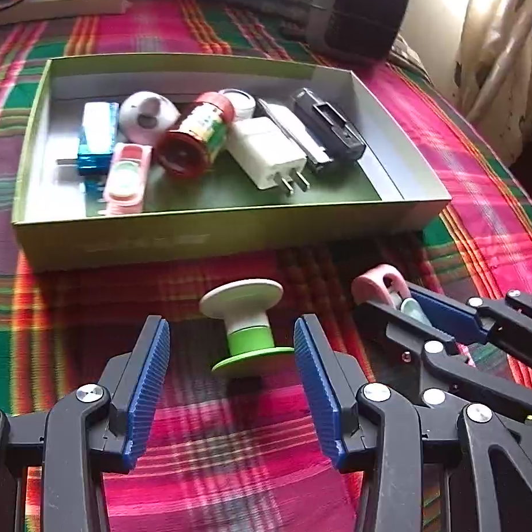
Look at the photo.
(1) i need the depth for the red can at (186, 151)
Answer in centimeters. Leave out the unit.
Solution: 18.3
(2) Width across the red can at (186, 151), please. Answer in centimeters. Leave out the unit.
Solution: 2.8
